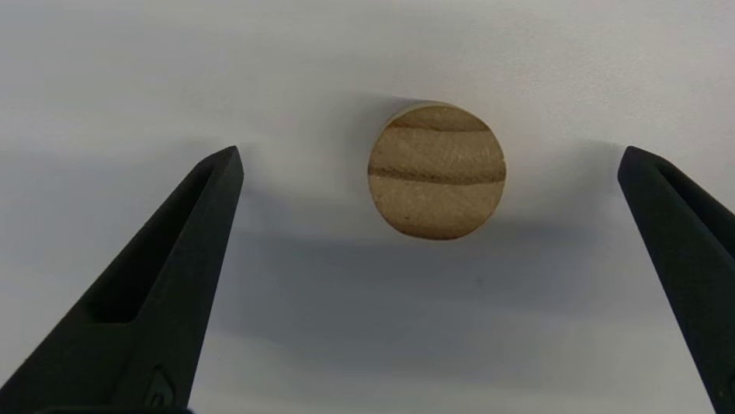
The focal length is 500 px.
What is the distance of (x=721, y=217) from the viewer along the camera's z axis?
0.088m

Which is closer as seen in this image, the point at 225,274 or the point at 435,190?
the point at 435,190

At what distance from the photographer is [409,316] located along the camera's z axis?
0.491 feet

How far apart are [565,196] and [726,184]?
0.043m

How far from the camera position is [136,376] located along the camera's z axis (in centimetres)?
7.2

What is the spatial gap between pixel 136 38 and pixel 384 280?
3.69 inches

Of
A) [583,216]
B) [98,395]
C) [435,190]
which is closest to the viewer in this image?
[98,395]

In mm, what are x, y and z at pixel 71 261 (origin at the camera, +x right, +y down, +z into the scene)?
(-89, 16, 155)

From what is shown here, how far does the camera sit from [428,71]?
127 millimetres

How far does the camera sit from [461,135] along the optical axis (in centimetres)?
11.1

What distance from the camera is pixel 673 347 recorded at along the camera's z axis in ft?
0.479

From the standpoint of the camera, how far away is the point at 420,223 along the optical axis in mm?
116

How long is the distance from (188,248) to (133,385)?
2.6 cm

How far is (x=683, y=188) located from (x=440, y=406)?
0.330ft

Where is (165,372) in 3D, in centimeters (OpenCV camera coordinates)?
(-3.2, 2.6, 8.1)

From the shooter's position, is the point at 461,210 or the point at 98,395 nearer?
the point at 98,395

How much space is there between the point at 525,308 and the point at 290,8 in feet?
0.345

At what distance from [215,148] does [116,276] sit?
0.201 ft

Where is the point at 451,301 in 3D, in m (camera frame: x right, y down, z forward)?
(0.025, 0.027, 0.147)

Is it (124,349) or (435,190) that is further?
(435,190)

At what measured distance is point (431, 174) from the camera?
0.113m

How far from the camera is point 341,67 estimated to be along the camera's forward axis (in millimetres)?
129

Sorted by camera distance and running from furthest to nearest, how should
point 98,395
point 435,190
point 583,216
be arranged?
point 583,216, point 435,190, point 98,395
